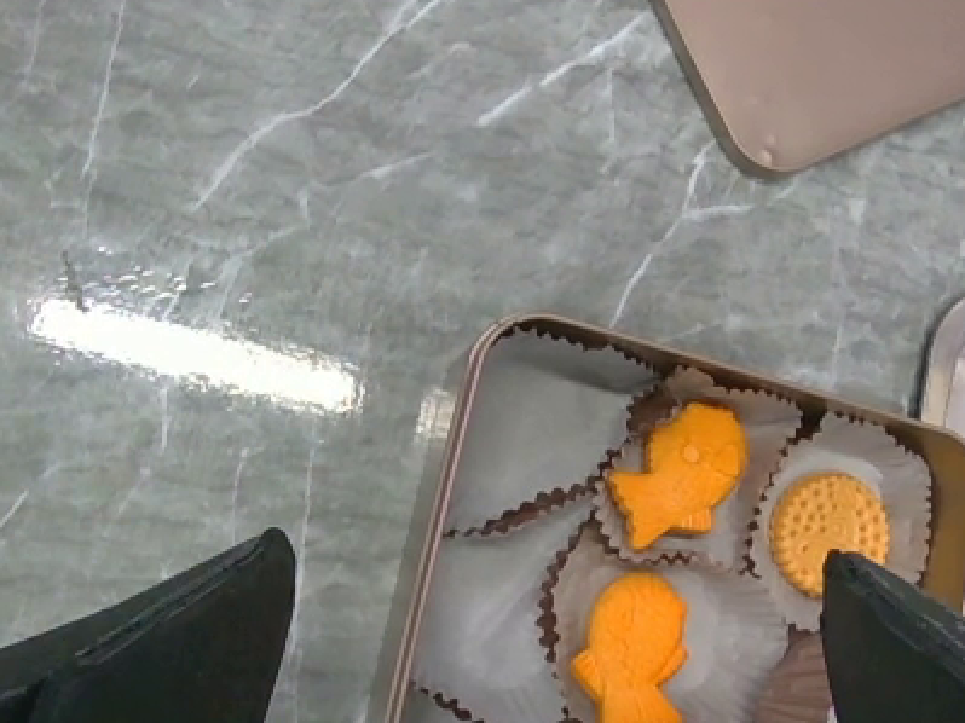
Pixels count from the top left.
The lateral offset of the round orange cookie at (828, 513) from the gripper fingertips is 9 cm to the right.
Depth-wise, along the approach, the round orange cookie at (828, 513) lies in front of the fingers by 13 cm.
